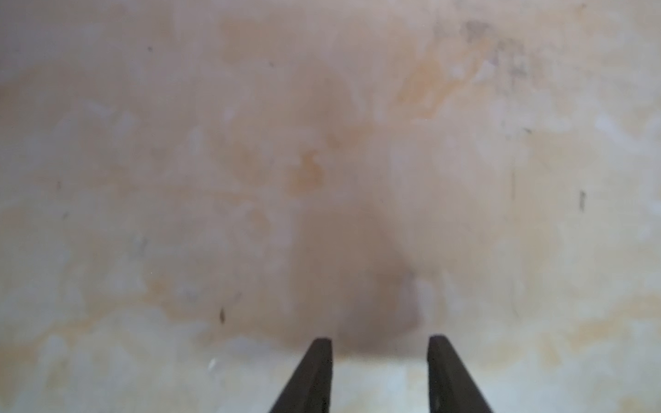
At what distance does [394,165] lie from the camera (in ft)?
0.347

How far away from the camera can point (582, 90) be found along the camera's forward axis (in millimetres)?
95

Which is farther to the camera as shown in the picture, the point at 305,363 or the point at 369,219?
the point at 369,219

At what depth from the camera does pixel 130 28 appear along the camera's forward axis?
0.114 metres

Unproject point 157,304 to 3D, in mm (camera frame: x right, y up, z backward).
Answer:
(-57, -30, -119)

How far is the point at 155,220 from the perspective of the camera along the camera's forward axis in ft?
0.384

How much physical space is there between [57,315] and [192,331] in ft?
0.147

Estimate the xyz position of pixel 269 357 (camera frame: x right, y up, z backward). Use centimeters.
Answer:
(-2.0, -4.8, -11.6)

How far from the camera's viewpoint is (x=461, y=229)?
0.104 m

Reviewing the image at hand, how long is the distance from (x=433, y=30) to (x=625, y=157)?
0.081m

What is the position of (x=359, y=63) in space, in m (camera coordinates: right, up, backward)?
(0.011, 0.047, -0.105)

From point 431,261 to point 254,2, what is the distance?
0.105m

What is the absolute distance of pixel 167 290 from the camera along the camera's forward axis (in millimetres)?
118

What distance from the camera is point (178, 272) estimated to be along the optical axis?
0.117m

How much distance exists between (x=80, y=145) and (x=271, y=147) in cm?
6.4

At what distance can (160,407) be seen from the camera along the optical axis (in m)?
0.121

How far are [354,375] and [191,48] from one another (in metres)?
0.120

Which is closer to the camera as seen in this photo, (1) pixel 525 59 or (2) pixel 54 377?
(1) pixel 525 59

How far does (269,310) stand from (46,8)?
12.3cm

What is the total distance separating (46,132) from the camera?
11.9 centimetres

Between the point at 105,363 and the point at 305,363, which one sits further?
the point at 105,363
